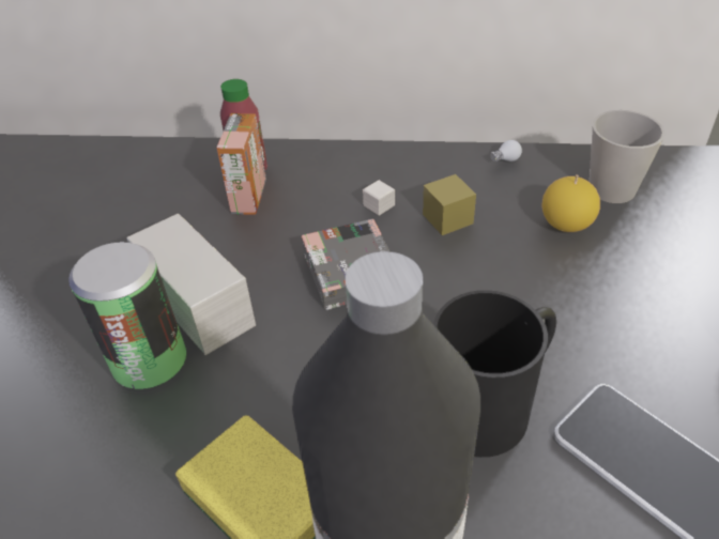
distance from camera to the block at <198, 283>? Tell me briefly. I'd estimate 61.7 cm.
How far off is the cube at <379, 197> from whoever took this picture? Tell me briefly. Close to 76.2 cm.
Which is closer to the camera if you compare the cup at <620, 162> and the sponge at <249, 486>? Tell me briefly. That's the sponge.
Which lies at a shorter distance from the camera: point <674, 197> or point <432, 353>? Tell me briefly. Pretty sure it's point <432, 353>.
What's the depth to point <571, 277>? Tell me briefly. It's about 69.5 cm away.
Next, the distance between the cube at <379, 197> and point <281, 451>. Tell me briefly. Approximately 33.0 cm.
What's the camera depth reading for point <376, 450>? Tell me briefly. Looks like 28.4 cm.
